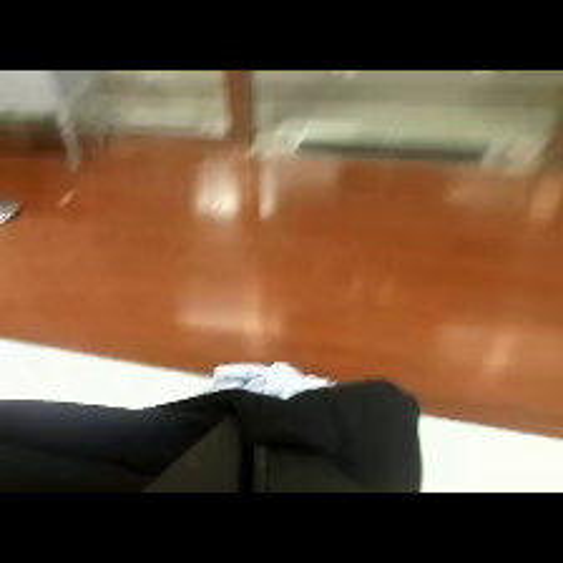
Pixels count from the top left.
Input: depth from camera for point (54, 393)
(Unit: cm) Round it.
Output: 89
